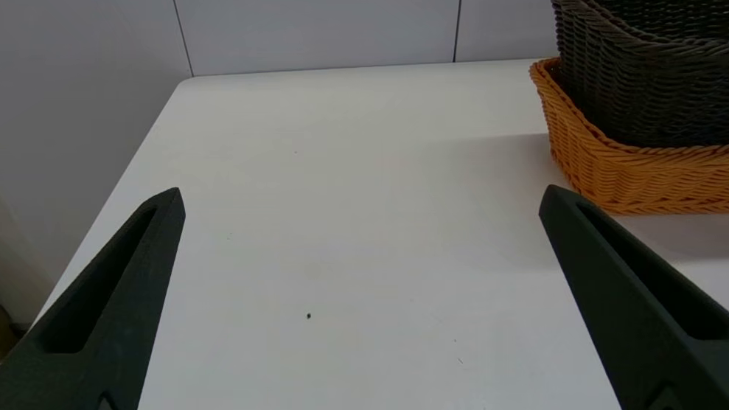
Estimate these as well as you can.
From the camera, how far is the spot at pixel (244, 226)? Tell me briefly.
Depth: 0.440 metres.
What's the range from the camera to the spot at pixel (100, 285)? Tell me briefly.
0.084 metres.
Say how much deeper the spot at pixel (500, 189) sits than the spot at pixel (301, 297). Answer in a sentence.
The spot at pixel (500, 189) sits 0.109 metres further back.
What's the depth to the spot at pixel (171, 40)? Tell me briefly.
About 0.653 metres from the camera.
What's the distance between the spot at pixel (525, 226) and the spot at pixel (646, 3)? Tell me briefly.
Estimated: 0.254 metres.
